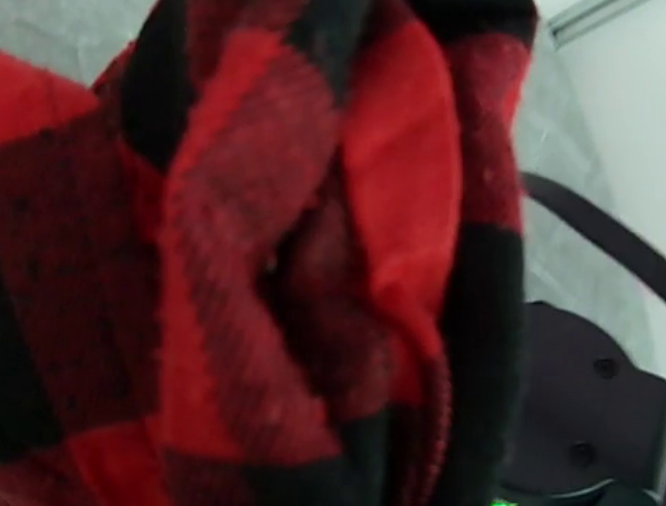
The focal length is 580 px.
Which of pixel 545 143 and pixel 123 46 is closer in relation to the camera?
pixel 123 46

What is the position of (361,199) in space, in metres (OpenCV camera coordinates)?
(0.003, -0.006, 0.067)

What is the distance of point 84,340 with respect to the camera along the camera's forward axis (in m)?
0.090

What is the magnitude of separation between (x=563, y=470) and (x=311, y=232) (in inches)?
3.69

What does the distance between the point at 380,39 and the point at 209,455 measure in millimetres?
53

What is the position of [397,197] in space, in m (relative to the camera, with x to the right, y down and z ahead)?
(0.007, -0.006, 0.067)

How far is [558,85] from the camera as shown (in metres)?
0.618

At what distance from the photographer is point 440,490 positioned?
66mm

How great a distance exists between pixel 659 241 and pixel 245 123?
739 millimetres

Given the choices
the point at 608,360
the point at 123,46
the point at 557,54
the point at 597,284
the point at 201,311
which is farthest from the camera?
the point at 557,54

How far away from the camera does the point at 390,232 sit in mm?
67

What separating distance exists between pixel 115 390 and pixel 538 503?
0.315ft

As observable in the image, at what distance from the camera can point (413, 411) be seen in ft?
0.221

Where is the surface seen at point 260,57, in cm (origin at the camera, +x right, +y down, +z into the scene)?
(-0.8, -2.2, 6.2)

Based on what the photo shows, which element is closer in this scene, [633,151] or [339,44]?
[339,44]

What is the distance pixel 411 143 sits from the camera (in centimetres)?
6.8

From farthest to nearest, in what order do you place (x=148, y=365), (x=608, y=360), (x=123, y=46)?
(x=123, y=46)
(x=608, y=360)
(x=148, y=365)

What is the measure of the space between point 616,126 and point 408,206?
0.723 m

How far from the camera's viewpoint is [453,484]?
65 mm

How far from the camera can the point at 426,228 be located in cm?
6.8

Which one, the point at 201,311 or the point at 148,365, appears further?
the point at 148,365

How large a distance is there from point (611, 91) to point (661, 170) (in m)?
0.121

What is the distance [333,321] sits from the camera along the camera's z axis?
66 mm
